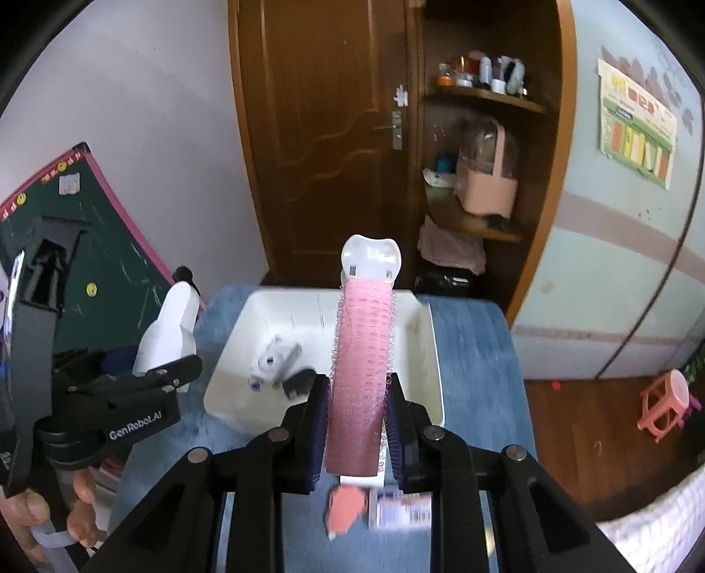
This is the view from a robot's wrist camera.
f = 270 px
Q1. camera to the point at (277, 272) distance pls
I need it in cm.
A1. 169.2cm.

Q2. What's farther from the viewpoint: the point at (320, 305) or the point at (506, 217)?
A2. The point at (506, 217).

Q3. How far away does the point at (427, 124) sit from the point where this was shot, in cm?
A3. 94.5cm.

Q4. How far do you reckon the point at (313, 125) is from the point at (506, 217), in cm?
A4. 93.0cm.

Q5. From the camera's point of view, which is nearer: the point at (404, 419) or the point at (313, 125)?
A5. The point at (404, 419).

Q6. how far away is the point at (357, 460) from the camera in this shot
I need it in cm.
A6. 9.8cm.

